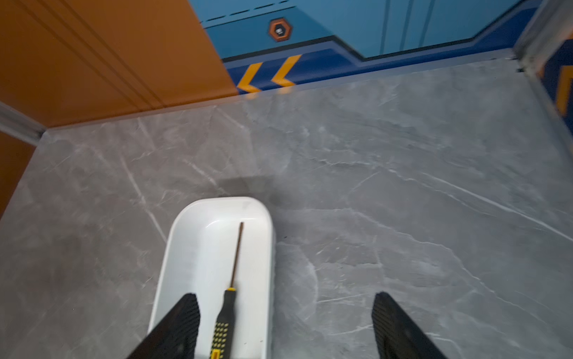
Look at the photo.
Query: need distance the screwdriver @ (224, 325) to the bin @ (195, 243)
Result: About 131 millimeters.
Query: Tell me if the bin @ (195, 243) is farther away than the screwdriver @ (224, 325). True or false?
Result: True.
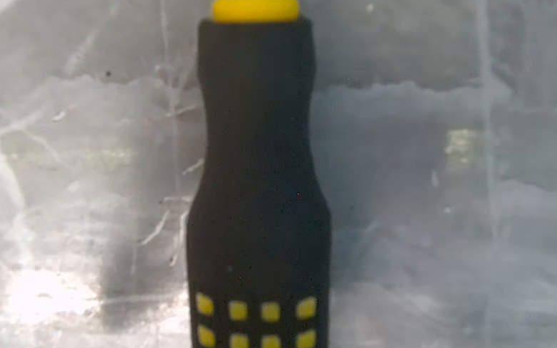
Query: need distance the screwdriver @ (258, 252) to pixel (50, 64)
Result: About 53 millimeters.
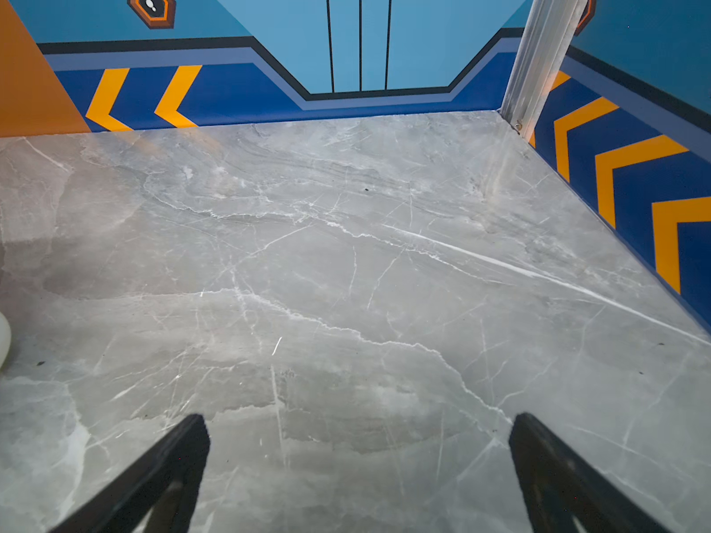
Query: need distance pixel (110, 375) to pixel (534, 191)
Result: About 356 millimeters.
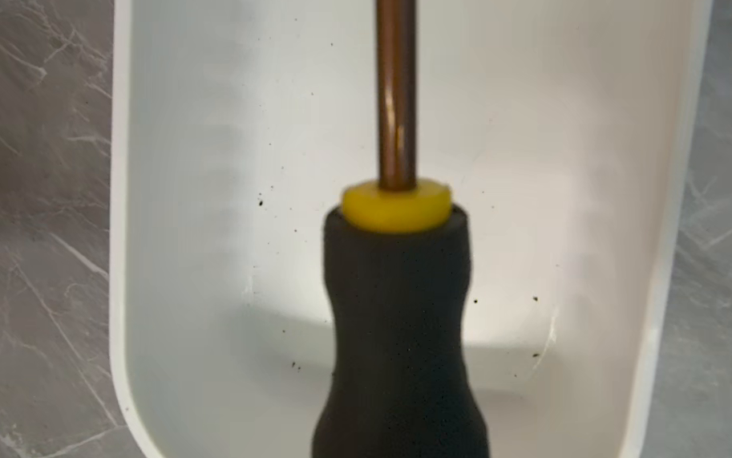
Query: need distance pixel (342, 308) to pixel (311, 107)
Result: About 159 millimeters.
